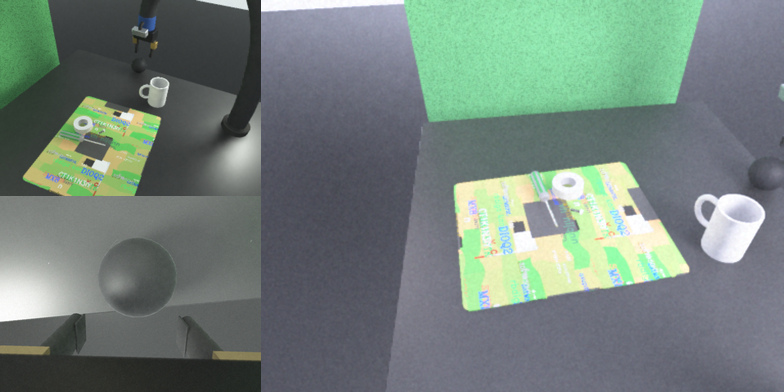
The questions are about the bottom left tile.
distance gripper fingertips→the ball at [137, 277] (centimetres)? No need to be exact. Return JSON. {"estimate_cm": 3}
